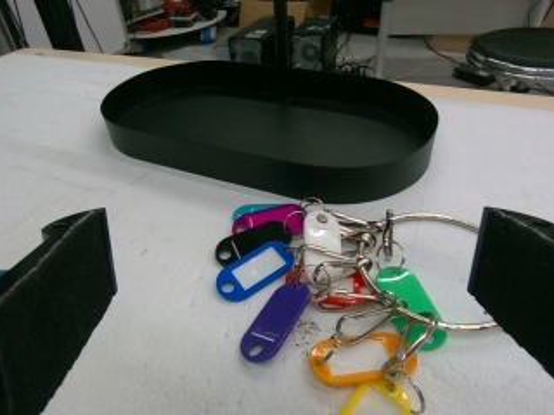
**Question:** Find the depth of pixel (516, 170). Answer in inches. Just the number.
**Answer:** 11.1

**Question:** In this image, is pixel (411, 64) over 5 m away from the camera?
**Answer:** No.

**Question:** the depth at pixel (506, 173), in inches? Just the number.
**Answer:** 11.0

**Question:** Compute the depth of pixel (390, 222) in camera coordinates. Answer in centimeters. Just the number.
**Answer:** 23.5

